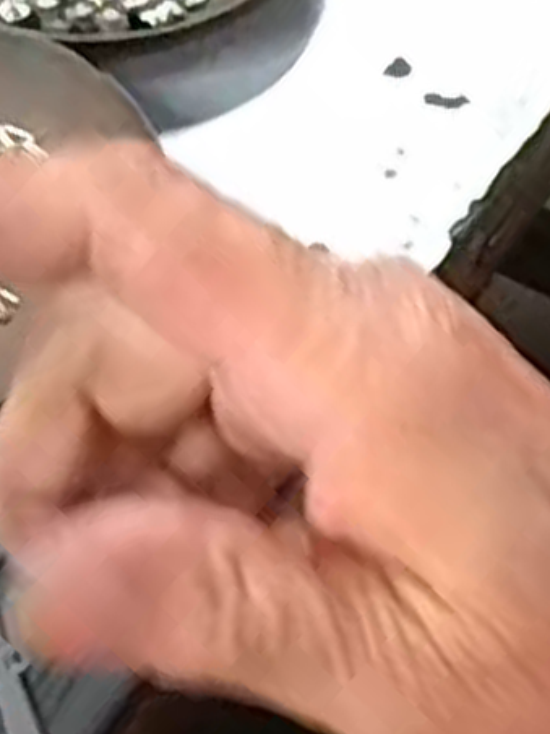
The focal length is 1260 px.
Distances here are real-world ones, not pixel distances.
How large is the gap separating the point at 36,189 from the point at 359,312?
0.042 metres

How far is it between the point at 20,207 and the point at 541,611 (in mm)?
82

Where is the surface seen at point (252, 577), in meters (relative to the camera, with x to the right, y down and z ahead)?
(-0.003, 0.025, 0.150)

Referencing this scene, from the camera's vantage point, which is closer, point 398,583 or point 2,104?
point 398,583

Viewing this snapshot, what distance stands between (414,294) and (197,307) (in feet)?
0.087

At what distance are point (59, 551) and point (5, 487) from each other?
4.9cm

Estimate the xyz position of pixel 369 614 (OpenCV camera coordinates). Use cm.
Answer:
(1.2, 3.1, 15.5)

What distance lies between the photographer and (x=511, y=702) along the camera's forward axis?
0.160 metres

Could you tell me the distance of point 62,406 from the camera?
184 mm

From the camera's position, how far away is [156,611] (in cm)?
14.6

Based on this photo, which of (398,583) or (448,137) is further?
(448,137)

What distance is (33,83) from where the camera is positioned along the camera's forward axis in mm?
315

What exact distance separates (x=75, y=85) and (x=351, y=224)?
0.241 feet

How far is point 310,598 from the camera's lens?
15.2cm

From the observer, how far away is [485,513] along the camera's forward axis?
15.3 centimetres

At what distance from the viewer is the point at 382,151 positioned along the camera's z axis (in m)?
0.323

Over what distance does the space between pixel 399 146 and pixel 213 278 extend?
180 millimetres

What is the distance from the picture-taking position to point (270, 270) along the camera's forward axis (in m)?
0.152

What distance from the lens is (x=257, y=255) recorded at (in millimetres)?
153

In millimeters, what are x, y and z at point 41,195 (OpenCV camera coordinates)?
(-28, -20, 156)
